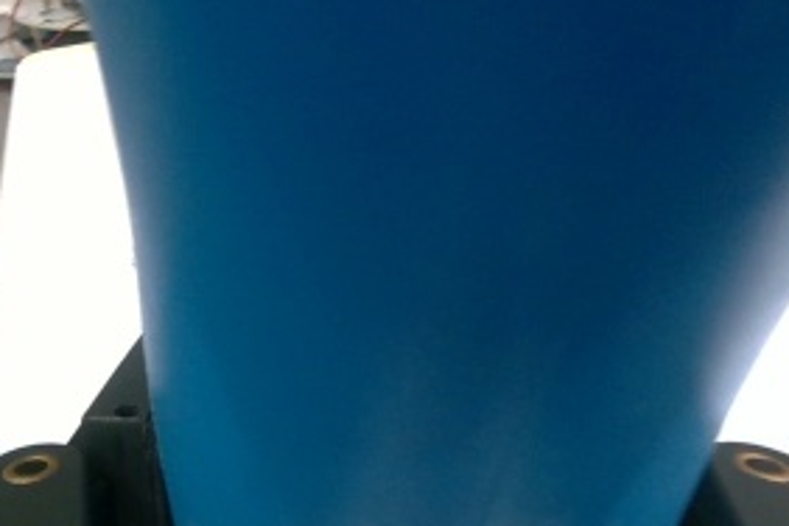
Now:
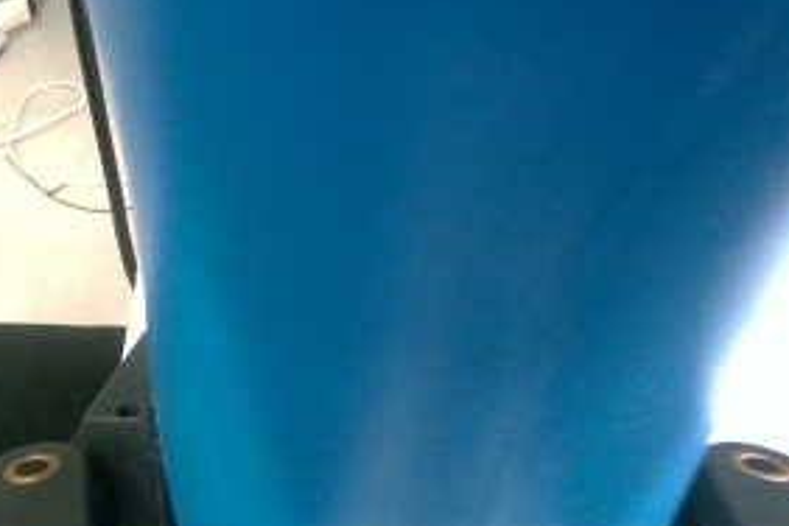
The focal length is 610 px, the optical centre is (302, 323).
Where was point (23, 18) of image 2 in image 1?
out of view
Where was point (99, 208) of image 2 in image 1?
out of view
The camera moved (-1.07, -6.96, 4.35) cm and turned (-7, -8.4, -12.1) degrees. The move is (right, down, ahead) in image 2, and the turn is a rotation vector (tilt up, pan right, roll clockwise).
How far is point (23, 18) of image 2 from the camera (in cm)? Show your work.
Match in image 1: out of view, so can't triangulate
Depth ≈ 208.8 cm
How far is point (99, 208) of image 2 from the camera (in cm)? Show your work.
Match in image 1: out of view, so can't triangulate
Depth ≈ 140.0 cm
